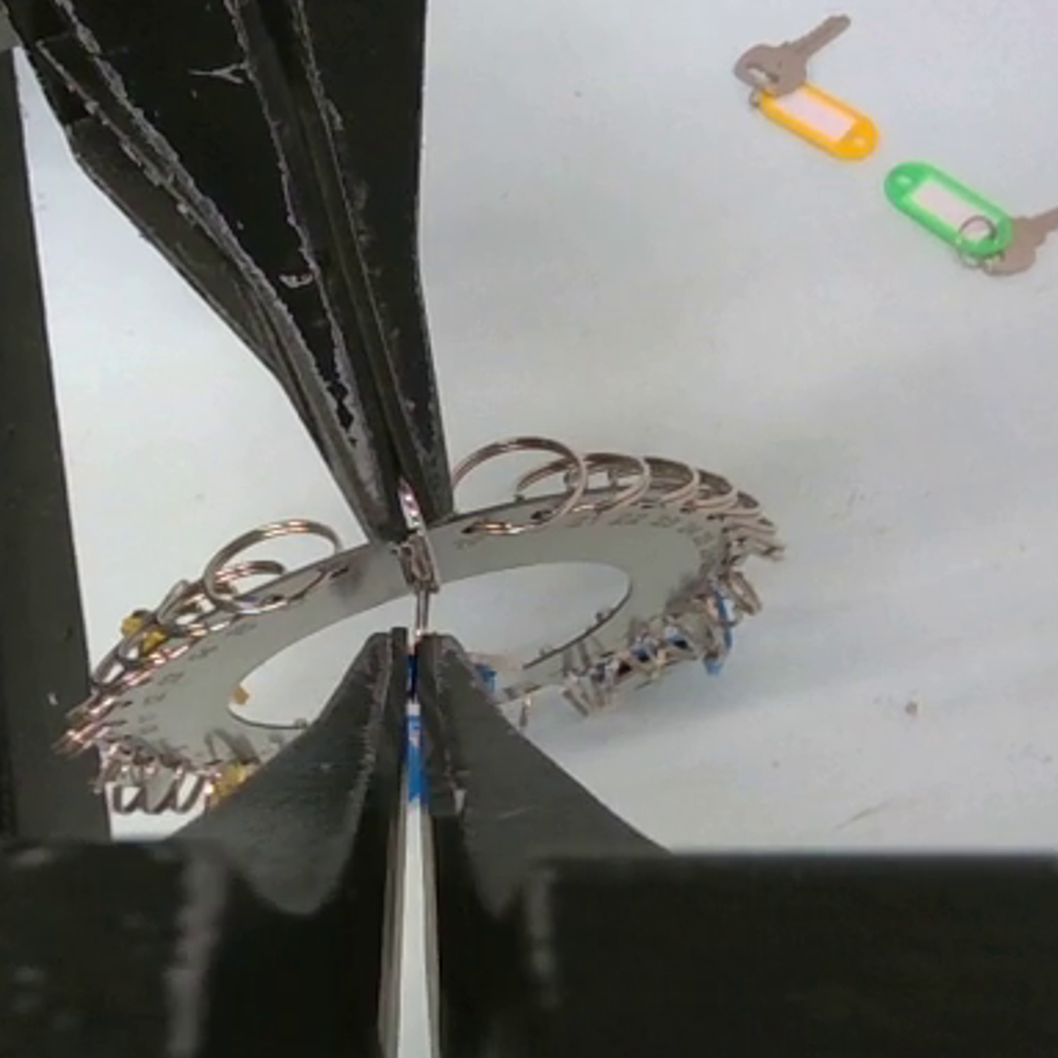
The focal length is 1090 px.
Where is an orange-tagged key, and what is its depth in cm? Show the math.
Position in the image: (824, 120)
Endpoints: (781, 96), (874, 150)
Span in the image = √((874 - 781)² + (150 - 96)²) = 108 px
True span ≈ 4.1 cm
Distance = focal length · true span / span in the image = 1090 · 4.1 / 108 = 41.4 cm
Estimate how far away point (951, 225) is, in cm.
39.0
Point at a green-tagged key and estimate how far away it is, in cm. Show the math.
Position in the image: (946, 208)
Endpoints: (892, 169), (1005, 248)
Span in the image = √((1005 - 892)² + (248 - 169)²) = 138 px
True span ≈ 5.0 cm
Distance = focal length · true span / span in the image = 1090 · 5.0 / 138 = 39.5 cm
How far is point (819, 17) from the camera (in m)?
0.428
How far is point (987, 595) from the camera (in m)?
0.343
